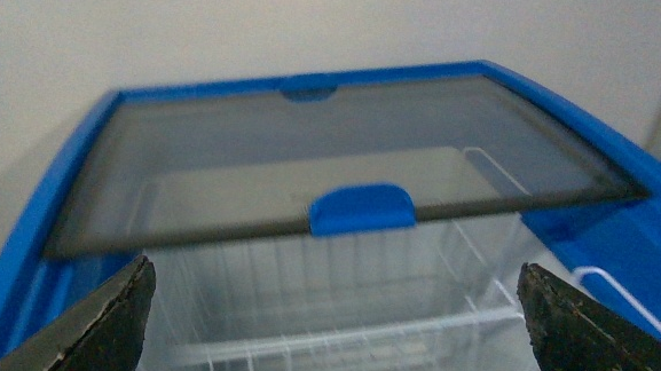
[INFO] required lateral move for the blue handle: Right
